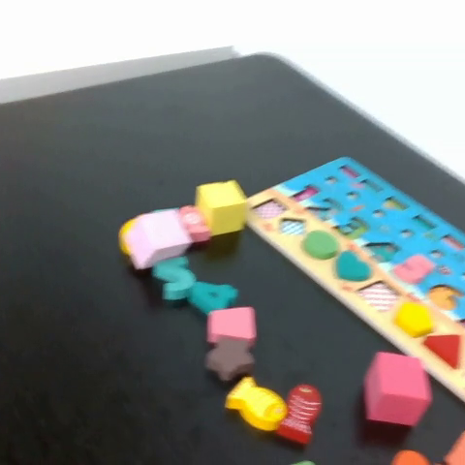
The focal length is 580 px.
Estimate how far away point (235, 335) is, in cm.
44.4
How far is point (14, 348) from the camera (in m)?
0.41
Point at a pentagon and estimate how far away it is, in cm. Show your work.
Pixel: (413, 317)
Opposite edges: (394, 319), (431, 319)
Span in the image = 431 - 394 = 37 px
Actual span ~ 3.2 cm
Distance from the camera = focal length * actual span / span in the image = 580 * 3.2 / 37 = 50.2 cm
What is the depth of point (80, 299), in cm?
45.8
